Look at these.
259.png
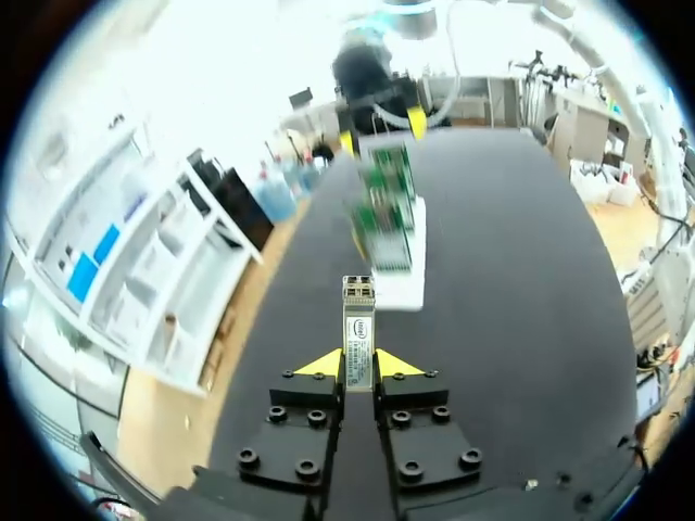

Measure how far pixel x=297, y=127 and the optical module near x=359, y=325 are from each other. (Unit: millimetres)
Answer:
3483 mm
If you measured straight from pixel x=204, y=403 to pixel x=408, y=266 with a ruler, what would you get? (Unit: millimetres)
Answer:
1571 mm or so.
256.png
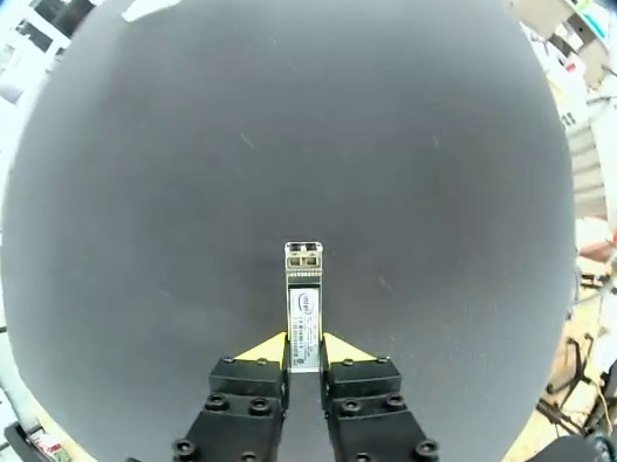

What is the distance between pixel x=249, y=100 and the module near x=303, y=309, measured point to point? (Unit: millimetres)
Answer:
roughly 109 mm
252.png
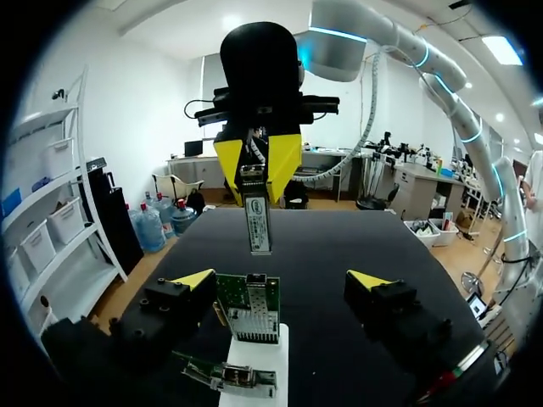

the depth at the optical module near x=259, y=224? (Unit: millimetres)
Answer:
122 mm, roughly.
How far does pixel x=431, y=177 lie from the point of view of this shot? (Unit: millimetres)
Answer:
Roughly 1381 mm.
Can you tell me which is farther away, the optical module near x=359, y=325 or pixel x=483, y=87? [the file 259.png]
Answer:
Pixel x=483, y=87 lies farther out.
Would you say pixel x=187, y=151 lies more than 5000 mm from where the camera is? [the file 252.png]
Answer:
No.
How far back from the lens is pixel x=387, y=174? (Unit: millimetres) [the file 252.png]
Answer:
The camera is 1915 mm from pixel x=387, y=174.
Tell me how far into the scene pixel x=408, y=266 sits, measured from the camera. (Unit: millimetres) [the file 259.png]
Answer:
Maybe 308 mm.
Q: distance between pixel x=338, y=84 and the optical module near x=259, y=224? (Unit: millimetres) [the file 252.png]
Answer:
Straight line: 3079 mm.
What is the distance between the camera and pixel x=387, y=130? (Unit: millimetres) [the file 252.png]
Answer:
Close to 2326 mm.
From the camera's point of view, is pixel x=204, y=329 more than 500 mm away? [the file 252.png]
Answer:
No.
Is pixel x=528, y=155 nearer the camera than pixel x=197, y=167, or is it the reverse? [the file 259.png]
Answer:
Pixel x=528, y=155.
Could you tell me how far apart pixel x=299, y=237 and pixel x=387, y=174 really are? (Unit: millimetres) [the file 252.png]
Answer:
roughly 2013 mm
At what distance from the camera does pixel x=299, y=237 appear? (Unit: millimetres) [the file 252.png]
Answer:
Estimated at 448 mm.
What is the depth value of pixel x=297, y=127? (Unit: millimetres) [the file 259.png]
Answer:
It's about 2792 mm away.
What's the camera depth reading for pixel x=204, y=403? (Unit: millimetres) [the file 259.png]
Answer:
It's roughly 1032 mm from the lens.
